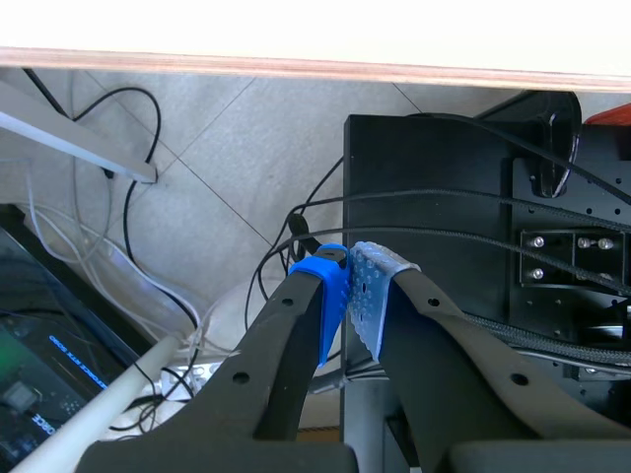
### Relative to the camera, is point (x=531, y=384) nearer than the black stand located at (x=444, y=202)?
Yep.

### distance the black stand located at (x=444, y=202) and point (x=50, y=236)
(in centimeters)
Roughly 80.2 centimeters in a straight line.

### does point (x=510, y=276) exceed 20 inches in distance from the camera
Nope.

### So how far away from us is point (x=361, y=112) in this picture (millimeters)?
Maybe 857 millimeters.

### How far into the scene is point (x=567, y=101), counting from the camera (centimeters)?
Maybe 34.3 centimeters.

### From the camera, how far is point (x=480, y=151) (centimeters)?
Maybe 37.2 centimeters.

